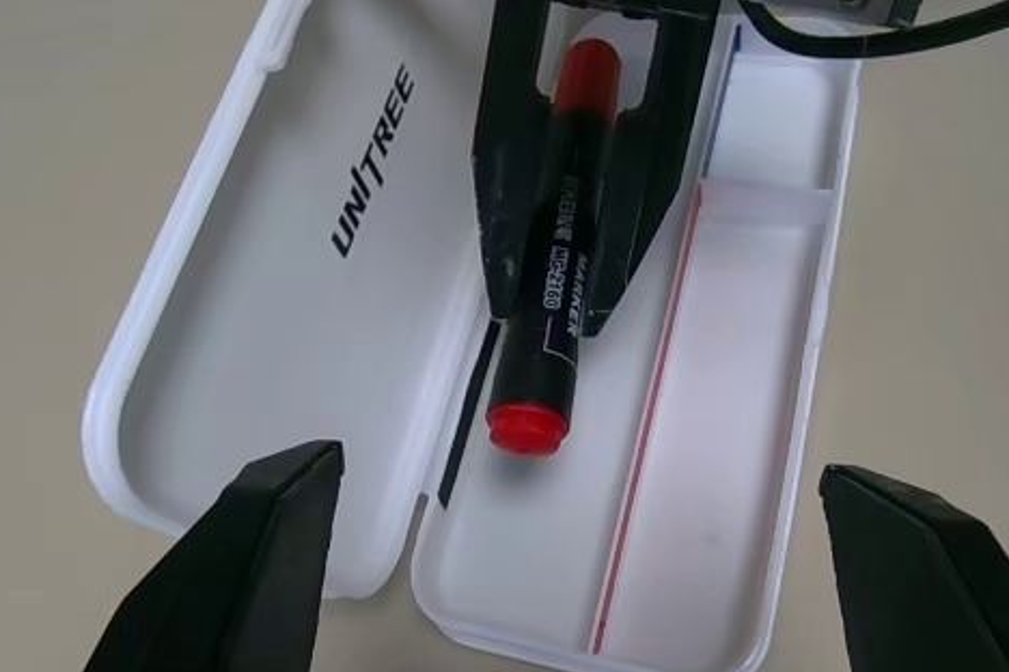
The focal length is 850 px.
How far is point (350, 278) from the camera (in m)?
0.194
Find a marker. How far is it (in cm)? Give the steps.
Position in the image: (537, 362)
Endpoints: (526, 242), (592, 252)
Size in pixels = sqrt((592 - 526)^2 + (252 - 242)^2) = 67 px
True size: about 1.6 cm
Depth = focal length * true size / size in pixels = 850 * 1.6 / 67 = 20.3 cm
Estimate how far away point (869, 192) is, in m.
0.239
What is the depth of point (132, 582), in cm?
23.1
